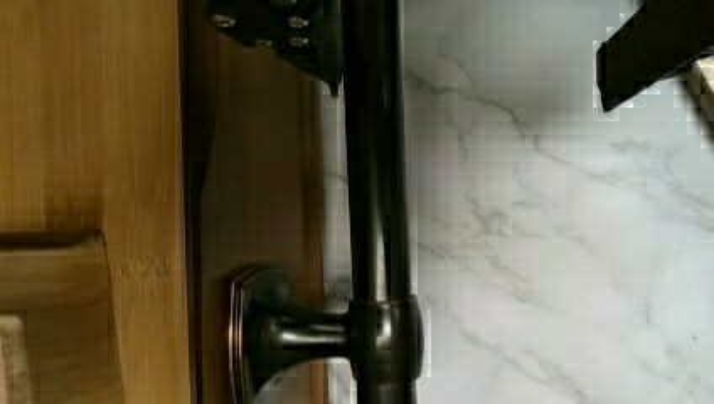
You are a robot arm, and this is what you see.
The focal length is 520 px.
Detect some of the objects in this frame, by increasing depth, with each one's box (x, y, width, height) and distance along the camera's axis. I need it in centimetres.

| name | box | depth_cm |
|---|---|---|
| wooden cabinet | [0, 0, 190, 404] | 16.0 |
| dark bronze bar handle | [209, 0, 214, 404] | 18.0 |

